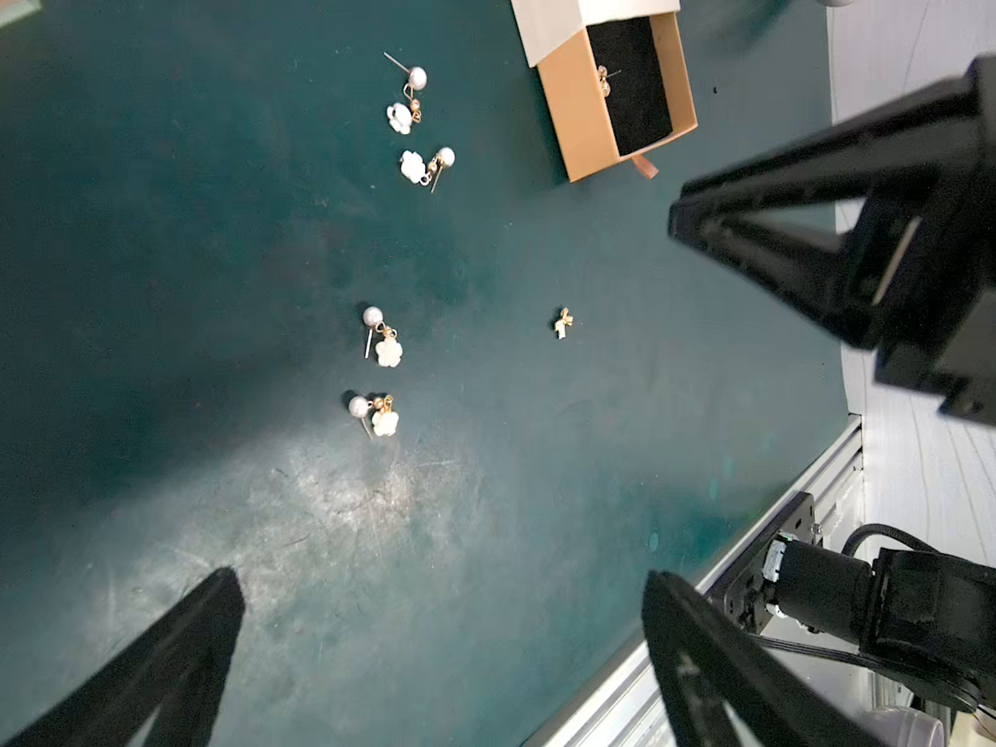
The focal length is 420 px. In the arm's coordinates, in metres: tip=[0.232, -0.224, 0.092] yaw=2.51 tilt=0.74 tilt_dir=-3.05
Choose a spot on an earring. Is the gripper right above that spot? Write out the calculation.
Earring: pixel (402, 115)
Spot straight below the gripper: (329, 503)
Offset right in the image ≈ 0.031 m
Offset up in the image ≈ 0.146 m
Image right, in the arm's axes = (cos(yaw), sin(yaw)) = (cos(2.51), sin(2.51)) = (-0.807, 0.590)
Image up, in the arm's axes = (-sin(yaw), cos(yaw)) = (-0.590, -0.807)
Move = offset right × image right + offset up × image up = 0.031 × (-0.807, 0.590) + 0.146 × (-0.590, -0.807) = (-0.111, -0.100) m
New position = tip + move = (0.232, -0.224) + (-0.111, -0.100) = (0.121, -0.324) m
Length of the move = √((-0.111)² + (-0.100)²) = 0.149 m
Lined up (within 0.02 m)? 0.149 ≥ 0.02, so no
